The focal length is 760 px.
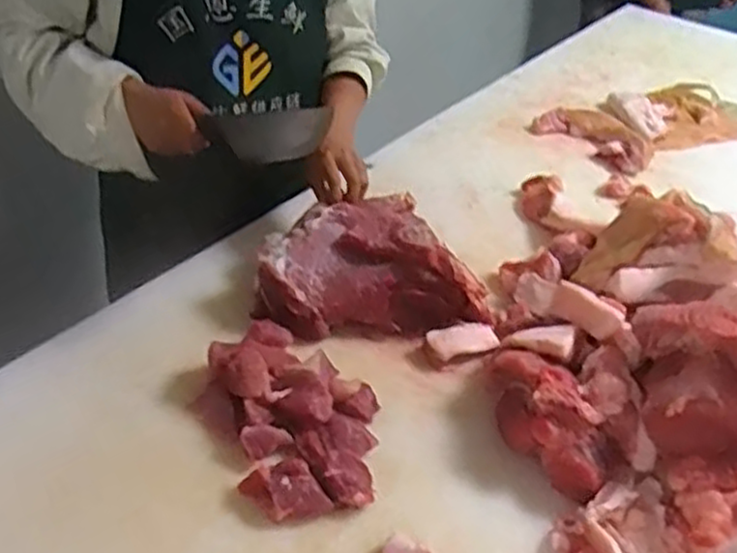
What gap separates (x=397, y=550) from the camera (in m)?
0.621

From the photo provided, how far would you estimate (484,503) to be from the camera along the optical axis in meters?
0.698

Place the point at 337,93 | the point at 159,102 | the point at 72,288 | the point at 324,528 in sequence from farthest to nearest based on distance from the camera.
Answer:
the point at 72,288 → the point at 337,93 → the point at 159,102 → the point at 324,528

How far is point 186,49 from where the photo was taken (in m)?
0.890

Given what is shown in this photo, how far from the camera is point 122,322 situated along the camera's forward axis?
0.847 metres

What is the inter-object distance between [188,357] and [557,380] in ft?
1.258

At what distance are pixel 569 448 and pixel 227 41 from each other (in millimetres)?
601

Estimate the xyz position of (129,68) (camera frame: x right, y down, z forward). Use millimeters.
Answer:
(-281, -245, 891)

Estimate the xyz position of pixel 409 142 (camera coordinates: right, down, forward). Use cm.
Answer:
(6.5, -21.3, 120.4)

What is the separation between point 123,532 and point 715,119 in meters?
1.142

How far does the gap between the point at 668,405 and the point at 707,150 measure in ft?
2.299

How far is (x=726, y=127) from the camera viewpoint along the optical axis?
128.2 cm

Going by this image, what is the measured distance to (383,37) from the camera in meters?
2.213

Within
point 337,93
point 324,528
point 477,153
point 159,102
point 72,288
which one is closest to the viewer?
point 324,528

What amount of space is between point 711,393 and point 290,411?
37.6 cm

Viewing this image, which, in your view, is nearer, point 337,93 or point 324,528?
point 324,528

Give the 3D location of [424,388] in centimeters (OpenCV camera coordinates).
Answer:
(5.9, 11.9, 80.4)

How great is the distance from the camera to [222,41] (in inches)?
35.48

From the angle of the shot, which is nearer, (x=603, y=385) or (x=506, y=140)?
(x=603, y=385)

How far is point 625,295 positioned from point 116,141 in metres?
0.605

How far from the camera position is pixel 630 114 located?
1.277 metres

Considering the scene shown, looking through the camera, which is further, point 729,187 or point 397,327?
point 729,187

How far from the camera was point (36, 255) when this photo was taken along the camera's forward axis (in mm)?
1406
